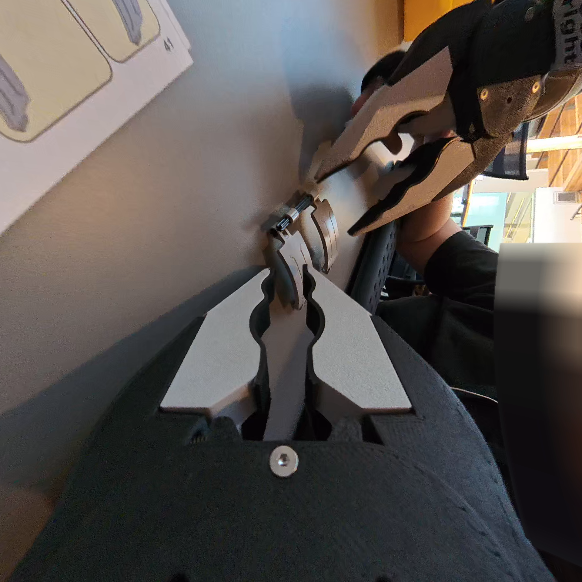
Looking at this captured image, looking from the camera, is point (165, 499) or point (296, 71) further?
point (296, 71)

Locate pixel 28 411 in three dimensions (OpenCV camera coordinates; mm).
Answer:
(-76, 35, 71)

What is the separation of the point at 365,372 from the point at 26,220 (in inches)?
4.01

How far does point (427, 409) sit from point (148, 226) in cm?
10.7

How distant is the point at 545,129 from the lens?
196.35 inches

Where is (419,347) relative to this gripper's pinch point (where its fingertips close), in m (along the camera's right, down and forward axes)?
(0.181, 0.094, 0.192)

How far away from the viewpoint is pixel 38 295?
6.9 cm

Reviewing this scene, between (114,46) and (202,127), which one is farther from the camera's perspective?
(202,127)

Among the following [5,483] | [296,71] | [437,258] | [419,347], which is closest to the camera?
[5,483]

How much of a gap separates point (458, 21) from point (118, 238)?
0.213 meters

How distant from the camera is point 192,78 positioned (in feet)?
0.310

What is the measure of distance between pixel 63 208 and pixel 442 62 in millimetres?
207

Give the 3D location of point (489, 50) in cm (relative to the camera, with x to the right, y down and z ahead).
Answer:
(11.9, -14.5, 14.7)

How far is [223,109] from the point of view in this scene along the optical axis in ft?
0.358

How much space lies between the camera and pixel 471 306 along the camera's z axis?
13.75 inches

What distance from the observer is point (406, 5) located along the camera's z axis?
0.283 metres

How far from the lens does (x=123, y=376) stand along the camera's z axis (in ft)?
0.302

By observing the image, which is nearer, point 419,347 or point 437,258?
point 419,347

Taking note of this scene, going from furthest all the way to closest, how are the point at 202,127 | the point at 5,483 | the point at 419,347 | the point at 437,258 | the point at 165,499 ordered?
the point at 437,258, the point at 419,347, the point at 202,127, the point at 5,483, the point at 165,499

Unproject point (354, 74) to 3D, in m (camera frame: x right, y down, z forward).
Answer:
(0.055, -0.189, 0.213)

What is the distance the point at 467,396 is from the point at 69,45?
41.0 centimetres

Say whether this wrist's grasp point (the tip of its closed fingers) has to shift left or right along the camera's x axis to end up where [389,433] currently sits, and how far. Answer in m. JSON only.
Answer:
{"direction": "right", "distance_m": 0.024}

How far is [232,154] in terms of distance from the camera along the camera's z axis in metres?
0.118

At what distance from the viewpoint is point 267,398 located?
0.175 meters

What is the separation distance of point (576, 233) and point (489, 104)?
6706mm

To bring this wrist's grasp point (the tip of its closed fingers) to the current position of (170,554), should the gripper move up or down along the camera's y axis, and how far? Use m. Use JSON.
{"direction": "down", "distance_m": 0.057}

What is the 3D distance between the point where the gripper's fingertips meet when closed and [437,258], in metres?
0.362
